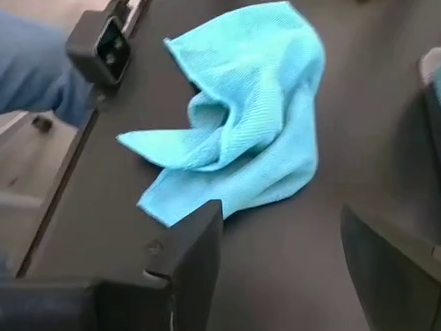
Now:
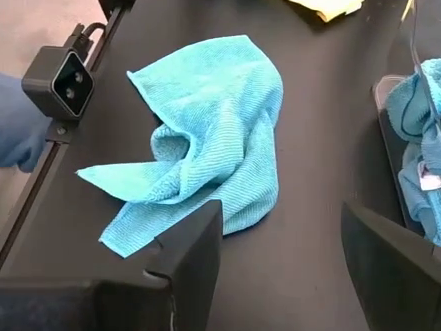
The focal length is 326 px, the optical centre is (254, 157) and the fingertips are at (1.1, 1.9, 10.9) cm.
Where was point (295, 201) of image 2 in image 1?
[334, 174]
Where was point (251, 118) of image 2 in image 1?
[291, 88]
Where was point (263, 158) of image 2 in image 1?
[302, 128]
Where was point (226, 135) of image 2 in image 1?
[266, 103]
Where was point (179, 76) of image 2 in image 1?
[218, 44]
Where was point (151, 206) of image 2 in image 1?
[189, 172]
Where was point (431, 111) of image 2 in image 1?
out of view
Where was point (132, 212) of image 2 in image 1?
[170, 178]
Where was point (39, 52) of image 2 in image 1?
[81, 17]
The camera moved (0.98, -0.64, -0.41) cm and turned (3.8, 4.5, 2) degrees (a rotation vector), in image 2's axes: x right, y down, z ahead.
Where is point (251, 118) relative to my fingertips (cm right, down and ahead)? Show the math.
In image 1: (291, 88)
Lens distortion: small
Corrected for the turn = (291, 88) rotated by (-3.8, -4.5, -2) degrees = (263, 110)
Shift in x = 263 - 251 = 12 px
Pixels from centre = 263 - 254 = 9 px
Depth = (focal length · move right - pixels from centre · move ahead) / shift = (326 · 0.98 - 9 · (-0.41)) / 12 = (319.48 - (-3.69)) / 12 = 323.17 / 12 = 26.9 cm
Right of the camera = (x - centre x) · depth / focal length = (251 - 254) · 26.9 / 326 = -0.2 cm
Down from the camera = (y - centre y) · depth / focal length = (118 - 157) · 26.9 / 326 = -3.2 cm
Offset = (right, down, depth) - fingertips = (-0.2, -3.2, 26.9) - (1.1, 1.9, 10.9) = (-1.3, -5.1, 16.0) cm
Would the fingertips close on that exact spot? no
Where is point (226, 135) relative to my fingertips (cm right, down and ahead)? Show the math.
In image 1: (266, 103)
Lens distortion: small
Corrected for the turn = (266, 103) rotated by (-3.8, -4.5, -2) degrees = (239, 125)
Shift in x = 239 - 226 = 13 px
Pixels from centre = 239 - 254 = -15 px
Depth = (focal length · move right - pixels from centre · move ahead) / shift = (326 · 0.98 - (-15) · (-0.41)) / 13 = (319.48 - 6.15) / 13 = 313.33 / 13 = 24.1 cm
Right of the camera = (x - centre x) · depth / focal length = (226 - 254) · 24.1 / 326 = -2.1 cm
Down from the camera = (y - centre y) · depth / focal length = (135 - 157) · 24.1 / 326 = -1.6 cm
Offset = (right, down, depth) - fingertips = (-2.1, -1.6, 24.1) - (1.1, 1.9, 10.9) = (-3.2, -3.5, 13.2) cm
Would the fingertips close on that exact spot? no
